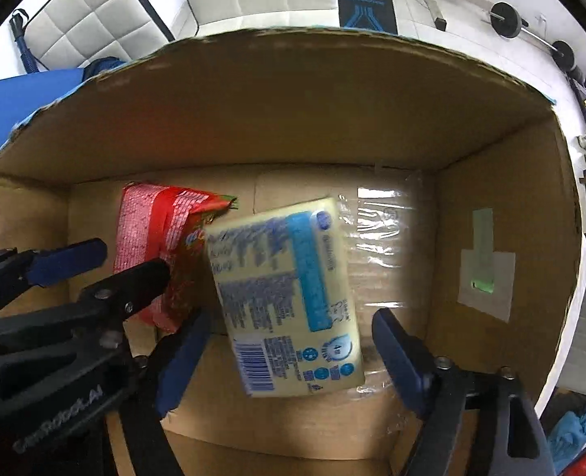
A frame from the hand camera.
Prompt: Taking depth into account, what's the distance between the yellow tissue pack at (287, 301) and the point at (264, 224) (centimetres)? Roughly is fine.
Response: 4 centimetres

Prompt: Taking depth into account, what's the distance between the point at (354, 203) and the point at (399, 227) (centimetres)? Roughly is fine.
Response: 3 centimetres

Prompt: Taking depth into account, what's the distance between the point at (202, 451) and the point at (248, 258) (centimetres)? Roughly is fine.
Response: 20 centimetres

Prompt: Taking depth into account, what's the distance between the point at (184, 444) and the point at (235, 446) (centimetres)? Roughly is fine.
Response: 5 centimetres

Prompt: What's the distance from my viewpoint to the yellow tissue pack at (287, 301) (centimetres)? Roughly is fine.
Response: 12 centimetres

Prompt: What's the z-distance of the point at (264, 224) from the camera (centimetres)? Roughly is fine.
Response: 12 centimetres

